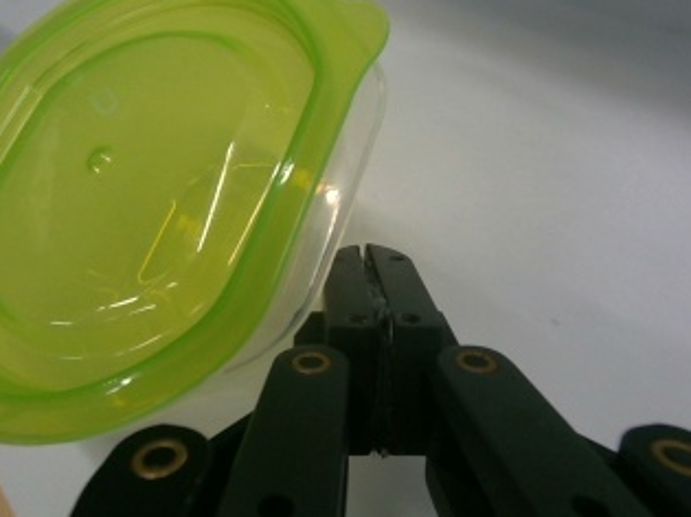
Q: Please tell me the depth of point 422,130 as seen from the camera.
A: ~14.7 cm.
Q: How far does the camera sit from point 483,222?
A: ~13.2 cm.
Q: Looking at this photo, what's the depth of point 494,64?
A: ~14.8 cm.
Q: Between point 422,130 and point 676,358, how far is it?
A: ~8.8 cm.
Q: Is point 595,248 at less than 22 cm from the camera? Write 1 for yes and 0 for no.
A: 1
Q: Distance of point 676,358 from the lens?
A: ~10.9 cm.
